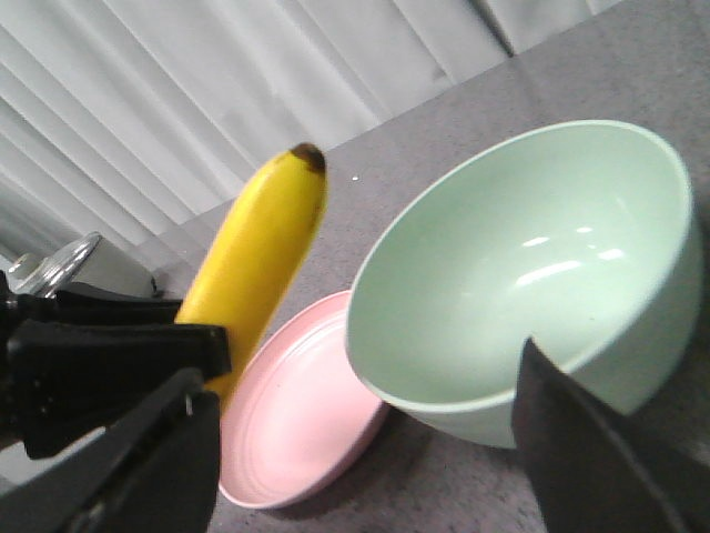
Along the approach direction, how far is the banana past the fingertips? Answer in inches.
4.8 inches

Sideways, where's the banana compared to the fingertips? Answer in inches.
1.7 inches left

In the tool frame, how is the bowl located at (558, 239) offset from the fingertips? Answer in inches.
5.2 inches right, 1.9 inches down, 9.8 inches forward

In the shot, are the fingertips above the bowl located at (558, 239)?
no

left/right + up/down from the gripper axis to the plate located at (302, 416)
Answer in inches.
1.8 inches left, 8.5 inches down

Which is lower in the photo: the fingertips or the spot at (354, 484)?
the spot at (354, 484)

